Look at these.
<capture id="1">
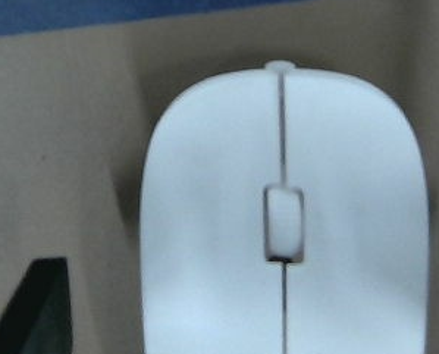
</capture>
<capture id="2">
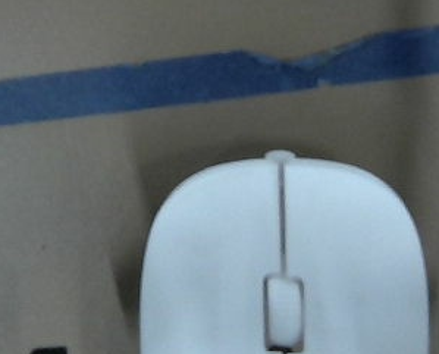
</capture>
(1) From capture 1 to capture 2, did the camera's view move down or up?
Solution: up
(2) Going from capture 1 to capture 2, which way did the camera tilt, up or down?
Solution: up
